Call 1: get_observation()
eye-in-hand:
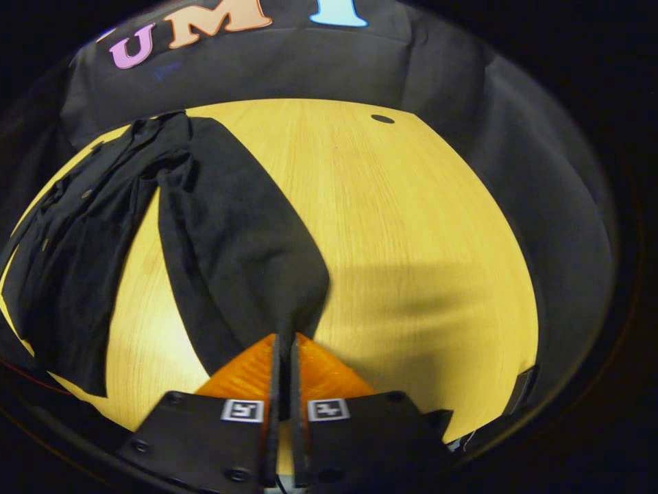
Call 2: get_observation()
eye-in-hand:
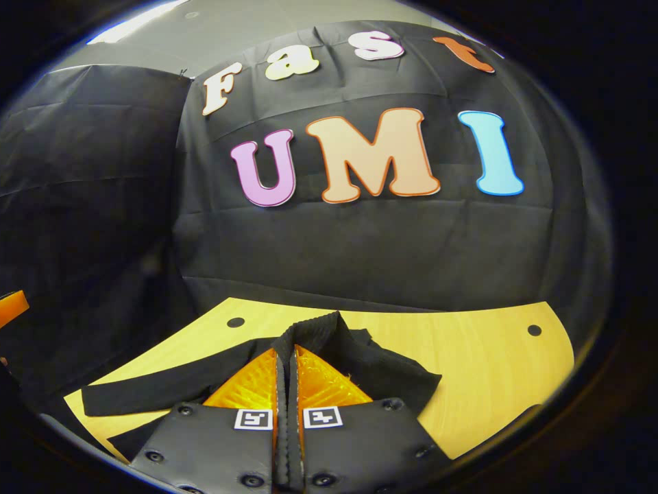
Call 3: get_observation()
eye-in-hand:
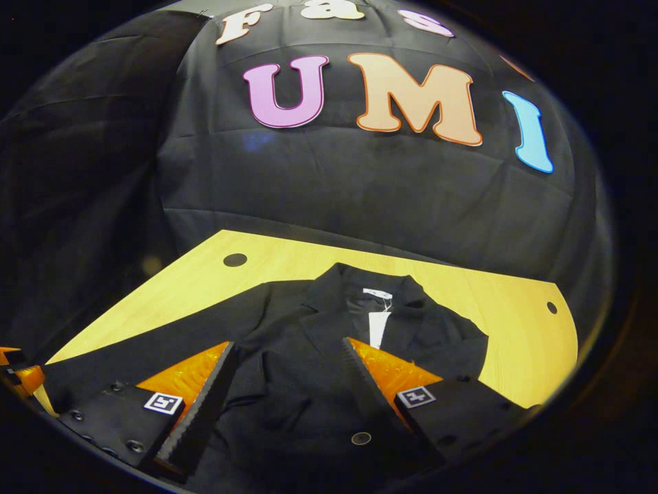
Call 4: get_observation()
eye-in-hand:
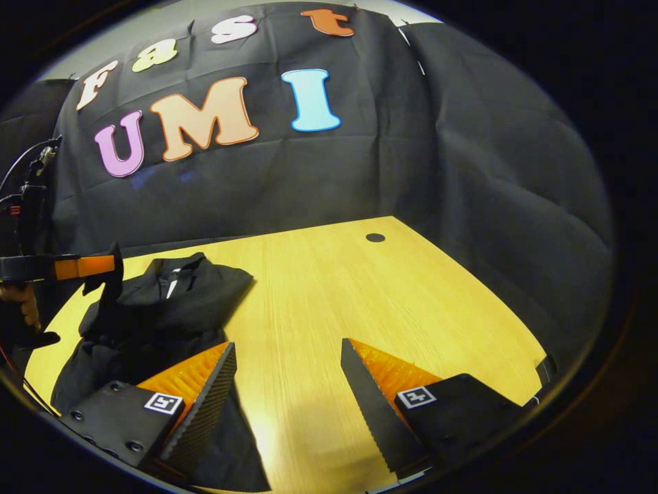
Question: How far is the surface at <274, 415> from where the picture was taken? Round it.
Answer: About 20 centimeters.

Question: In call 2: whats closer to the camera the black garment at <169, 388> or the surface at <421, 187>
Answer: The black garment at <169, 388>.

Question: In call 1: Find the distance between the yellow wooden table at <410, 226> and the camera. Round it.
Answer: About 24 centimeters.

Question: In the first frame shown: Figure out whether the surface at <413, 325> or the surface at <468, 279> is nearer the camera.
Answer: The surface at <413, 325>.

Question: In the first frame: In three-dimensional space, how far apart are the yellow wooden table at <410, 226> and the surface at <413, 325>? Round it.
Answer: About 12 centimeters.

